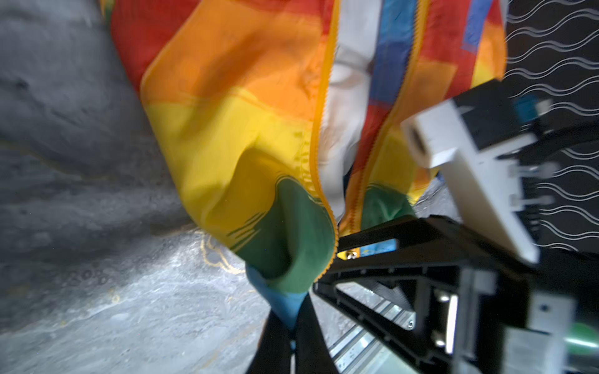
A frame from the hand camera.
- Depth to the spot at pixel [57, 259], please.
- 95 mm.
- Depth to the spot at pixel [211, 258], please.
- 138 mm.
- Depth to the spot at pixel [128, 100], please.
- 103 mm.
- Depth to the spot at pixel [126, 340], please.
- 115 mm.
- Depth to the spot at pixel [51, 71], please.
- 87 mm.
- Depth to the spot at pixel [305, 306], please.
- 76 mm.
